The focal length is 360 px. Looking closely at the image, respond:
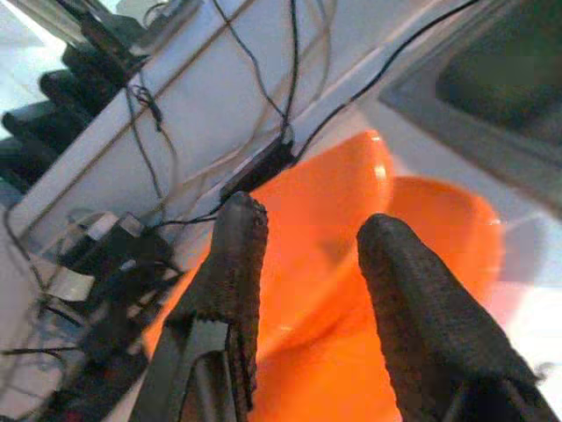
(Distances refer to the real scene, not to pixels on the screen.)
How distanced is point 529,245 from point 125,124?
51.4 centimetres

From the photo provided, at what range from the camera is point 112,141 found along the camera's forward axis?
1.735ft

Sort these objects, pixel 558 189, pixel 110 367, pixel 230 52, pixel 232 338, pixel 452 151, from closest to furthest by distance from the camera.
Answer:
pixel 232 338 → pixel 558 189 → pixel 452 151 → pixel 110 367 → pixel 230 52

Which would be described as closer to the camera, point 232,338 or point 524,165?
point 232,338

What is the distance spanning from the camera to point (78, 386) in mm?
379

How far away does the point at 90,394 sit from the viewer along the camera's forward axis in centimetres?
37.3

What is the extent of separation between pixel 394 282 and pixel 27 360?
2.065 feet

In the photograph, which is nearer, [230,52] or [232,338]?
[232,338]

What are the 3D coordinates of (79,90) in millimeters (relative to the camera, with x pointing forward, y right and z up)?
(563, -333, 208)

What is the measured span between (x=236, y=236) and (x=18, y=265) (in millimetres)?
653

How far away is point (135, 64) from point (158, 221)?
0.246 m

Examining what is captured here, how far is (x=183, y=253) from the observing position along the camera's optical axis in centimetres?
55.2

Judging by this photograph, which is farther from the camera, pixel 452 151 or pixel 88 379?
pixel 88 379

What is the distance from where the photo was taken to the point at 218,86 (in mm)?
505

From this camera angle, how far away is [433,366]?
58 millimetres

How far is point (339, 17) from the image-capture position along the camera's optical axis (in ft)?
1.553

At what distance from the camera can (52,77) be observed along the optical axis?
553 millimetres

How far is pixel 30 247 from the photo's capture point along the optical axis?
23.58 inches

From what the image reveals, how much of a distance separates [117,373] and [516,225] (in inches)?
15.52

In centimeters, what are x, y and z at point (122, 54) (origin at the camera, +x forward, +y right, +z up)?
(50.8, -23.8, 24.0)

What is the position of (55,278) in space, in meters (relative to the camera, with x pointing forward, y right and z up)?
(0.490, -0.321, -0.085)

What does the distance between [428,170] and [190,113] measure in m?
0.372

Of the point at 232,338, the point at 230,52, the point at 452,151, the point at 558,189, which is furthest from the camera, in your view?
the point at 230,52
